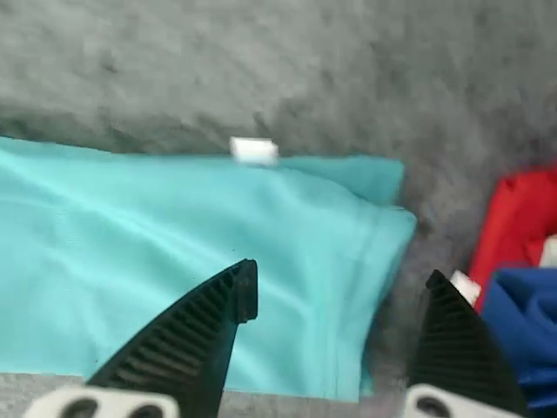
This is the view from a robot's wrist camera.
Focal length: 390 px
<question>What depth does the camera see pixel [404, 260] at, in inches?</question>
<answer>7.2 in.</answer>
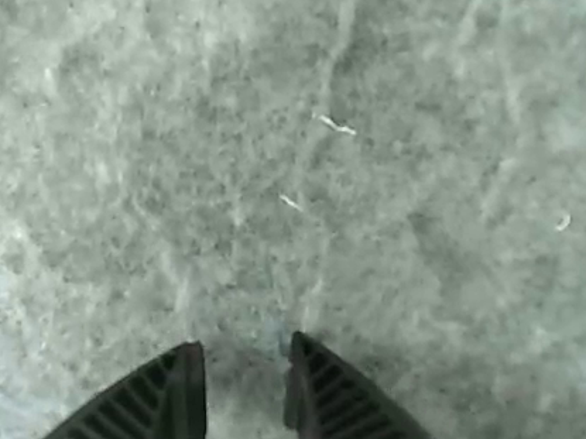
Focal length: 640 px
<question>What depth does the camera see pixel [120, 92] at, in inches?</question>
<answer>4.6 in.</answer>
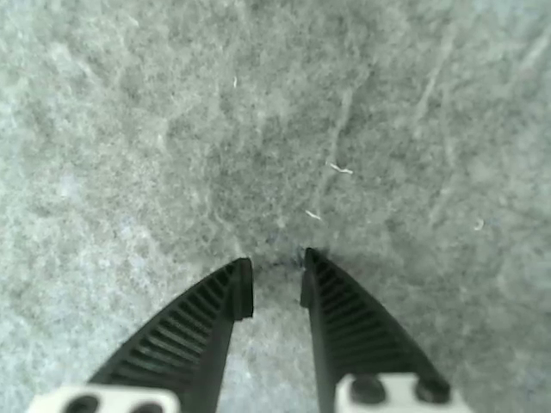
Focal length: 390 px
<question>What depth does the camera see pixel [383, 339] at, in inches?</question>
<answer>3.4 in.</answer>
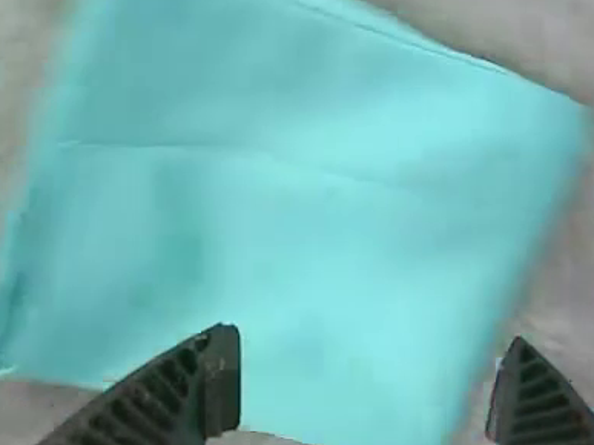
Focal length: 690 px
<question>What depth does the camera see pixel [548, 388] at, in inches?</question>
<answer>4.2 in.</answer>
